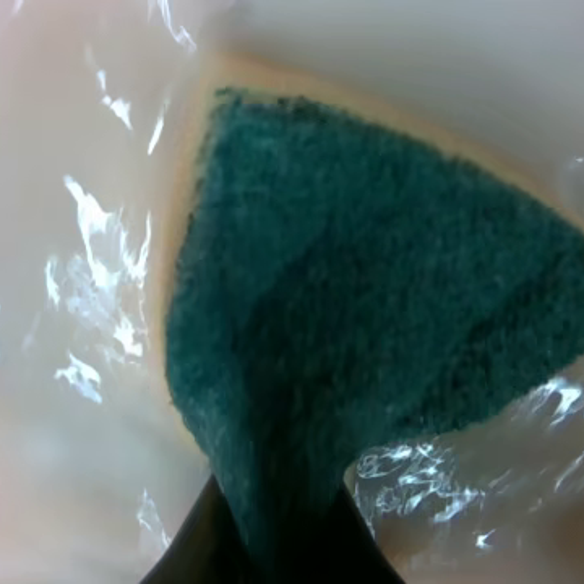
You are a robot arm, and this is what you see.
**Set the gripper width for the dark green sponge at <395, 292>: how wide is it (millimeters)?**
The dark green sponge at <395, 292>: about 59 millimeters.

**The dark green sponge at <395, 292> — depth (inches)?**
The dark green sponge at <395, 292> sits about 3.2 inches away.

